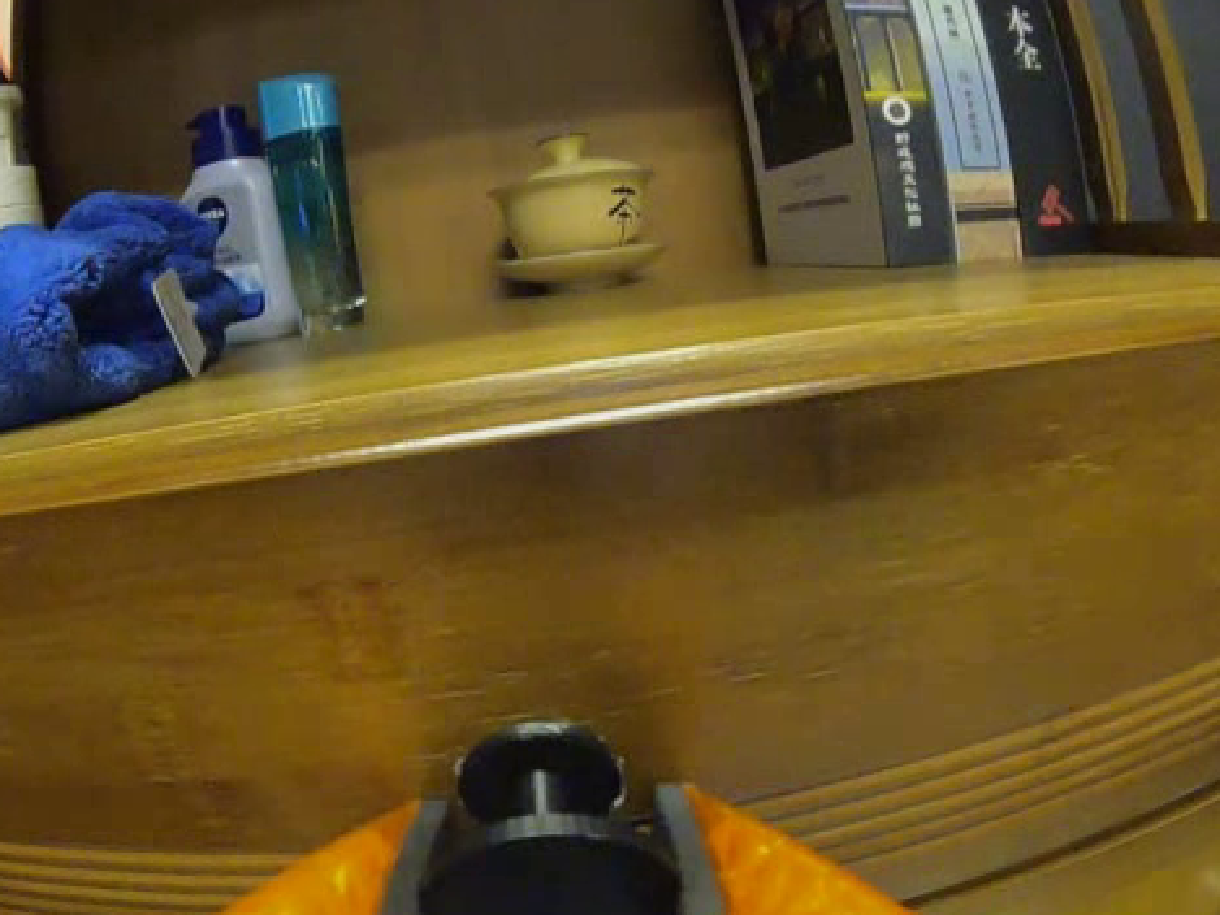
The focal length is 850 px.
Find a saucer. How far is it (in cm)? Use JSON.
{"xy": [581, 269], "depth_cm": 42.9}
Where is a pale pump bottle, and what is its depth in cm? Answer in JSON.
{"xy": [232, 178], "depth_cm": 40.4}
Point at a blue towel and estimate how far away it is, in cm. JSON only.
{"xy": [1, 334], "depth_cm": 17.7}
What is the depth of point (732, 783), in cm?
15.6
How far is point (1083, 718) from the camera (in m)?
0.163
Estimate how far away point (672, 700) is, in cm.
15.0
